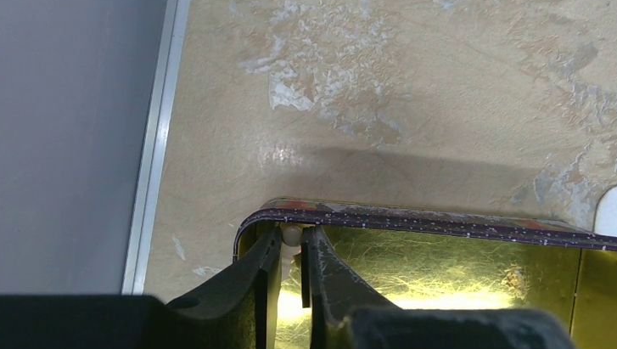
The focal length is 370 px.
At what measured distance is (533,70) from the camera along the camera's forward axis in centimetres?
18.5

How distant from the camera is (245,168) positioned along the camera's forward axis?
0.637 feet

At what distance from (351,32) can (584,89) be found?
124mm

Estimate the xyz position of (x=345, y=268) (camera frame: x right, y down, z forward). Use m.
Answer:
(0.010, 0.026, 0.100)

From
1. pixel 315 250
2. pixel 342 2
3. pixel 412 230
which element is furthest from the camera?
pixel 342 2

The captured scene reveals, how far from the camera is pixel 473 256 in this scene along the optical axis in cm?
18.5

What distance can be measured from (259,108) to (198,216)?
2.62 inches

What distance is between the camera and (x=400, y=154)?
190 millimetres

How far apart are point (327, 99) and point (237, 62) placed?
0.167 feet

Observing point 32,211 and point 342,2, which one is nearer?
point 32,211

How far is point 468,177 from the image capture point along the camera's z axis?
18.9 cm

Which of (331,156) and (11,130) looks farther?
(331,156)

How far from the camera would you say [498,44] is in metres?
0.185

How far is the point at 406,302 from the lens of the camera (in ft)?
0.618

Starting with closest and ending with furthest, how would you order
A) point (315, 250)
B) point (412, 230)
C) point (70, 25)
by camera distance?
point (315, 250) < point (412, 230) < point (70, 25)

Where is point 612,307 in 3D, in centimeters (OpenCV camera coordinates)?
(13.3, 5.8, 15.6)

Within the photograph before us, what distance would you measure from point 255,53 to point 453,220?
12.7 cm

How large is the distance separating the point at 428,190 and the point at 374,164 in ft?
0.103

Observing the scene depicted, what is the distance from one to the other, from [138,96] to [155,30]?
36 millimetres

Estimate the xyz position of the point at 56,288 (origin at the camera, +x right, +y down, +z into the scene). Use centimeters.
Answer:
(-13.1, 5.9, 19.0)

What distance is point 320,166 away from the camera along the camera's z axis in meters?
0.192

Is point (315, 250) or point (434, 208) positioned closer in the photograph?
point (315, 250)

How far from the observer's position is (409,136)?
18.9 centimetres
